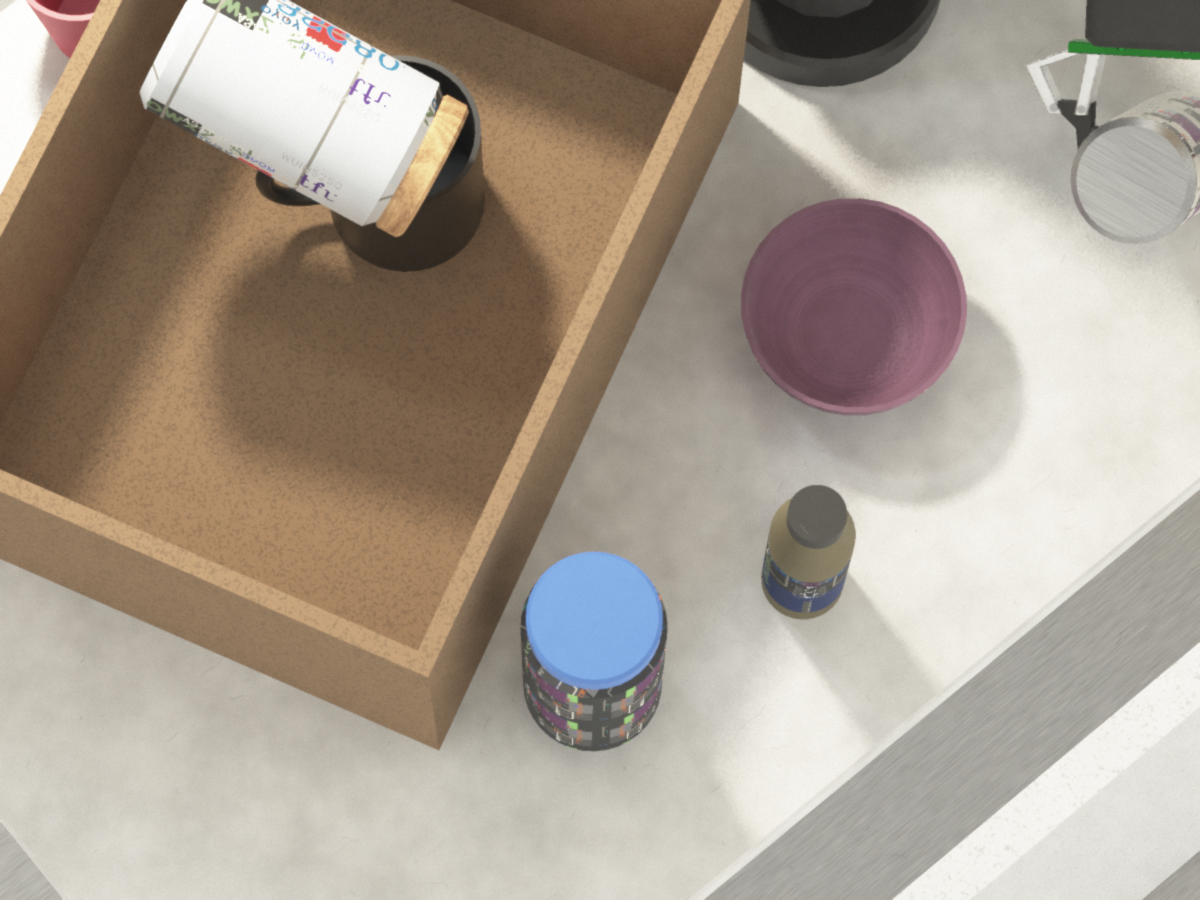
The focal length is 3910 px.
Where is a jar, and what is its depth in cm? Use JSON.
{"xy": [306, 106], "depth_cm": 195.0}
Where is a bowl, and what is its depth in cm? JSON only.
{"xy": [853, 306], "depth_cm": 212.5}
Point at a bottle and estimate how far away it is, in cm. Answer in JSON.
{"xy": [808, 553], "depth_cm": 197.6}
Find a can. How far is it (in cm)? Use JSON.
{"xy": [1141, 170], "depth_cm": 201.0}
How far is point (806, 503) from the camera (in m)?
1.961
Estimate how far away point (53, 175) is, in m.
2.004
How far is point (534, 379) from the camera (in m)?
2.113
